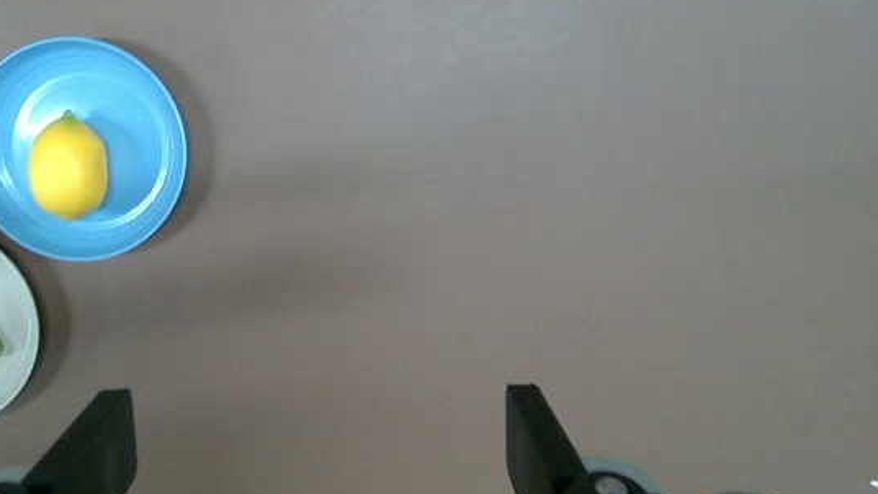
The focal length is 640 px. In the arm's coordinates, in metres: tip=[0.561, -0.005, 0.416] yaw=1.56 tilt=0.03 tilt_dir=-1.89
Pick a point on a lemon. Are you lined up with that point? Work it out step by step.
Lemon: at (69, 167)
Going straight down, the gripper lands at: (358, 179)
Error right in the picture ≈ -0.235 m
Error up in the picture ≈ 0.021 m
Picture right, in the arm's axes = (cos(yaw), sin(yaw)) = (cos(1.56), sin(1.56)) = (0.011, 1.000)
Picture up, in the arm's axes = (-sin(yaw), cos(yaw)) = (-1.000, 0.011)
Move = error right × picture right + error up × picture up = -0.235 × (0.011, 1.000) + 0.021 × (-1.000, 0.011) = (-0.024, -0.235) m
Target = tip + move = (0.561, -0.005) + (-0.024, -0.235) = (0.537, -0.240) m
Length of the move = √((-0.024)² + (-0.235)²) = 0.236 m
Lined up (within 0.02 m)? 0.236 ≥ 0.02, so no
